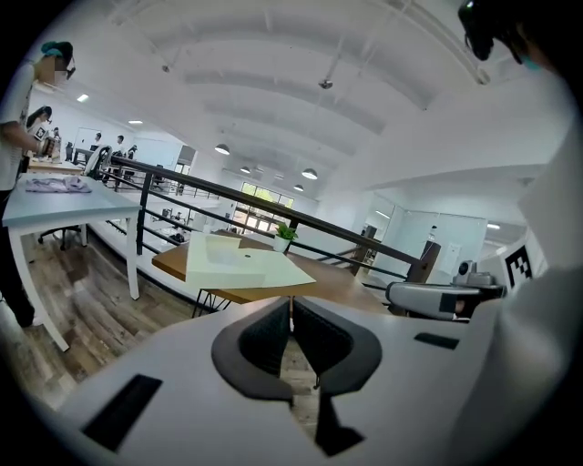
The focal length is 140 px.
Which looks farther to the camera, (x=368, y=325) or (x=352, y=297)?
(x=352, y=297)

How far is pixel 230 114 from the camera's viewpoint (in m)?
3.365

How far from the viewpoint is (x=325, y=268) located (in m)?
0.872

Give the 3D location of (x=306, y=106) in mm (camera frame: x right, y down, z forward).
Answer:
(387, -3059, 2627)

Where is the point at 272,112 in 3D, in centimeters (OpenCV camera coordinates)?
(-49.1, -333.8, 309.8)

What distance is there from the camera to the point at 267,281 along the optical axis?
1.600ft

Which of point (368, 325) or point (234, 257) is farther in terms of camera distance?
point (234, 257)

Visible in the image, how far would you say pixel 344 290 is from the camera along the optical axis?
24.36 inches

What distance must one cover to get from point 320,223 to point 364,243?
410 mm

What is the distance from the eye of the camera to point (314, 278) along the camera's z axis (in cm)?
66.8

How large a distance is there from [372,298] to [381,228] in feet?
13.056

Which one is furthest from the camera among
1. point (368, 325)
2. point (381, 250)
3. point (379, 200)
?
point (379, 200)

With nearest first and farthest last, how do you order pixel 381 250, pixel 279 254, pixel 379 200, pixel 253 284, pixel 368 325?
1. pixel 368 325
2. pixel 253 284
3. pixel 279 254
4. pixel 381 250
5. pixel 379 200

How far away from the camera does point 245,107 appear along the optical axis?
3045 mm

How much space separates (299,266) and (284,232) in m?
0.226

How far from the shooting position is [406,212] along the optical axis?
3.614 m

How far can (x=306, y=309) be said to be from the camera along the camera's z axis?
0.281ft

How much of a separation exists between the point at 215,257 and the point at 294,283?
1.119ft

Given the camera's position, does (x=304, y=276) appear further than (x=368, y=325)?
Yes

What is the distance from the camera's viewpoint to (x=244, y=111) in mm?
3204

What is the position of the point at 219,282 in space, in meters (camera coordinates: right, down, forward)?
(-0.196, 0.141, 0.347)

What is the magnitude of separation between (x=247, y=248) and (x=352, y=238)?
30.46 inches

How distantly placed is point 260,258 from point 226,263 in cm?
19.1
